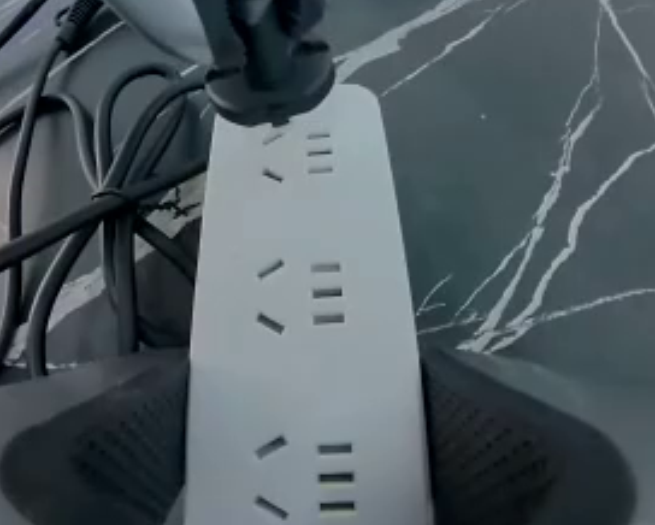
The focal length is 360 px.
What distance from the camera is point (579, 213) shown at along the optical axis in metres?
0.13

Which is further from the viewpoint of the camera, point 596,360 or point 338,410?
point 596,360

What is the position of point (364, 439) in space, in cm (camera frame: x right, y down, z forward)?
(0.9, 4.2, 8.6)

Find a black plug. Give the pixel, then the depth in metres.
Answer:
(263, 63), 0.072 metres

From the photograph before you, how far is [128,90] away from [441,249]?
0.562 feet

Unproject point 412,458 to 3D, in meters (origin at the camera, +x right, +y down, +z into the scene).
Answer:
(0.020, 0.047, 0.084)

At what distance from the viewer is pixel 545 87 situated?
5.92 inches

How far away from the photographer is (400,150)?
0.466ft

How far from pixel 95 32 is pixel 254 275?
21.6 cm

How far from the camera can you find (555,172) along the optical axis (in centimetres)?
13.7

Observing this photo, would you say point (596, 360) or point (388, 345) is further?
point (596, 360)

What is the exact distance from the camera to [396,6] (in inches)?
6.76

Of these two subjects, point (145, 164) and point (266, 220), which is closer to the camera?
point (266, 220)

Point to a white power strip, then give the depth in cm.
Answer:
(304, 338), 9.4 cm

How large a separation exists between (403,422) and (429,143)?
0.11 meters

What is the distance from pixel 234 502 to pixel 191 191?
4.15 inches

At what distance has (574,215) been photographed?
0.428 ft

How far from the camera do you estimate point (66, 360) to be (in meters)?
0.12

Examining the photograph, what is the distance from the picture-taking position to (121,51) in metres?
0.17
